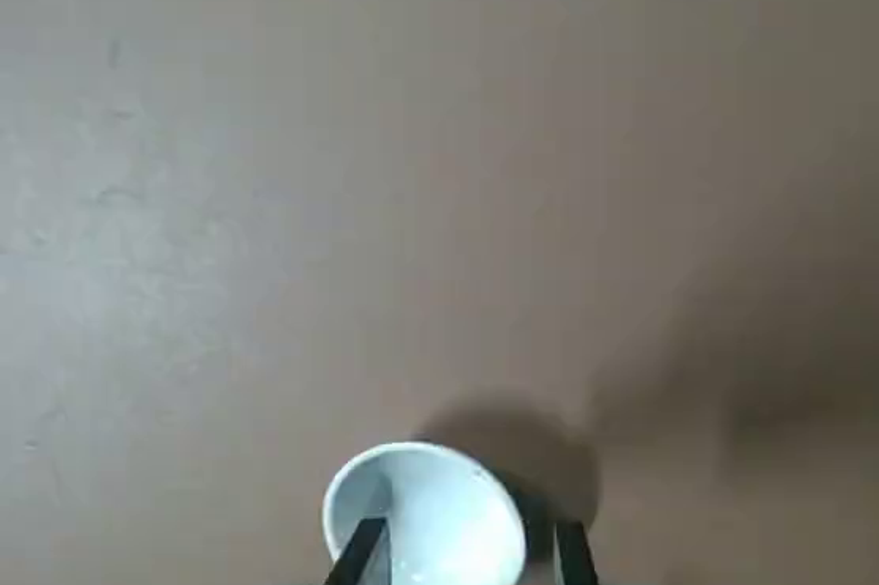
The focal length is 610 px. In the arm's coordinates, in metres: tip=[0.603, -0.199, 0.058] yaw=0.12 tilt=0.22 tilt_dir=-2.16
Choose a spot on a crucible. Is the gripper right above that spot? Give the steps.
Crucible: at (443, 535)
Going straight down, the gripper lands at: (494, 484)
Offset right in the picture ≈ -0.021 m
Offset up in the picture ≈ -0.030 m
Picture right, in the arm's axes = (cos(yaw), sin(yaw)) = (cos(0.12), sin(0.12)) = (0.993, 0.120)
Picture up, in the arm's axes = (-sin(yaw), cos(yaw)) = (-0.120, 0.993)
Move = offset right * picture right + offset up * picture up = -0.021 * (0.993, 0.120) + (-0.030) * (-0.120, 0.993) = (-0.017, -0.032) m
Target = tip + move = (0.603, -0.199) + (-0.017, -0.032) = (0.586, -0.231) m
Distance to move = sqrt((-0.017)^2 + (-0.032)^2) = 0.036 m
Lined up (within 0.02 m)? 0.036 >= 0.02, so no
